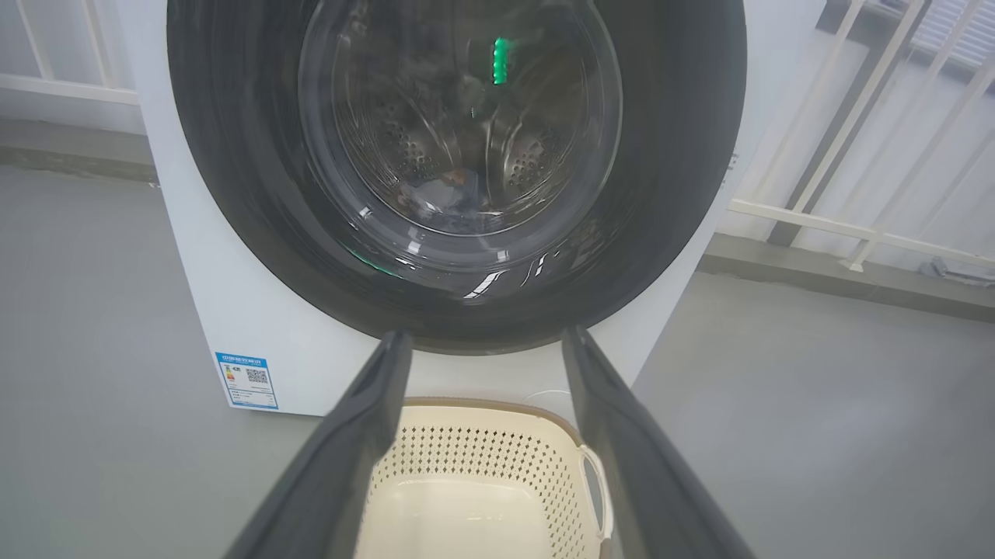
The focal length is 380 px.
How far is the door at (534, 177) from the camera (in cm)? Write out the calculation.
Physical size ~ 44.8 cm
Opposite edges: (203, 177), (719, 177)
Apparent size = 719 - 203 = 516 px
Distance = focal length * physical size / apparent size = 380 * 44.8 / 516 = 33.0 cm
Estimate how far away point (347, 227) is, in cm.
38.7
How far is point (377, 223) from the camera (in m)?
0.410
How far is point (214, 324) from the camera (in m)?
0.449
